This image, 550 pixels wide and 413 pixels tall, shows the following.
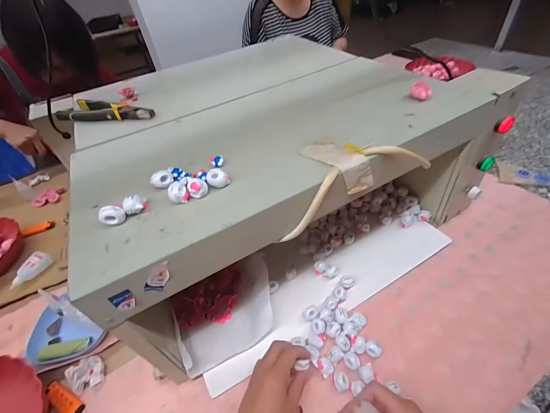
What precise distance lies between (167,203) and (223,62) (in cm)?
59.0

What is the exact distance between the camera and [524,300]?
468 mm

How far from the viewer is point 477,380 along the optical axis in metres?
0.384

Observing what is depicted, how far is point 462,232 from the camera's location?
579 mm

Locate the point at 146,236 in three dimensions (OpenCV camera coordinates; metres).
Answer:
(-0.136, 0.031, 0.292)

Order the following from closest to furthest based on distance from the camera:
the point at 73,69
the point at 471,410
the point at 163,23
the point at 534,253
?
1. the point at 471,410
2. the point at 534,253
3. the point at 73,69
4. the point at 163,23

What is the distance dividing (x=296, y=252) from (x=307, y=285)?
0.073 m

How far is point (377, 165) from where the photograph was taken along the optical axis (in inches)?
14.05

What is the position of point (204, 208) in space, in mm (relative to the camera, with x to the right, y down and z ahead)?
(-81, 3, 317)

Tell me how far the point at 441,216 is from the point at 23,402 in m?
0.815

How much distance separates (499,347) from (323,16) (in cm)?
136.2

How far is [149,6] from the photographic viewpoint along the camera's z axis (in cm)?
143.1

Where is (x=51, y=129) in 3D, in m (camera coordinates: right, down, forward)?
(-0.473, -0.163, 0.586)

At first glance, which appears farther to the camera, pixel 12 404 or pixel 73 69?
pixel 73 69

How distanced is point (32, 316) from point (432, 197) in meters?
0.865

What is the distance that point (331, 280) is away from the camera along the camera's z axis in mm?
521

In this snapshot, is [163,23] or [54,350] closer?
[54,350]

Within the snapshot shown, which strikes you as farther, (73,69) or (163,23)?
(163,23)

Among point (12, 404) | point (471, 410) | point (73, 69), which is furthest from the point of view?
point (73, 69)

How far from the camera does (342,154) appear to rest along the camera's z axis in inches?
13.85

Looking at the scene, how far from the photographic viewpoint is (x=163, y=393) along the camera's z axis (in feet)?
1.428

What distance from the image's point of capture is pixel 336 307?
1.563ft

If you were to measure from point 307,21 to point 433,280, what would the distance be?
1.184 metres
